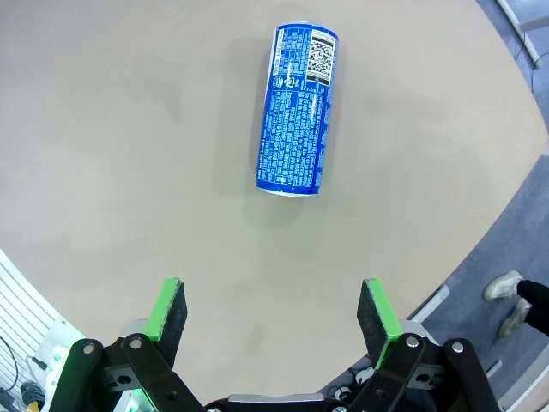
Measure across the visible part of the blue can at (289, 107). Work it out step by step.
True span ≈ 4.9 cm
Edge pixels: (265, 104), (329, 113)
Span in pixels = √((329 − 265)² + (113 − 104)²) = 65 px
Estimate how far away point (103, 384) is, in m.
0.08
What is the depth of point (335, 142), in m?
0.28
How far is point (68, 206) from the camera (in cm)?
26.2
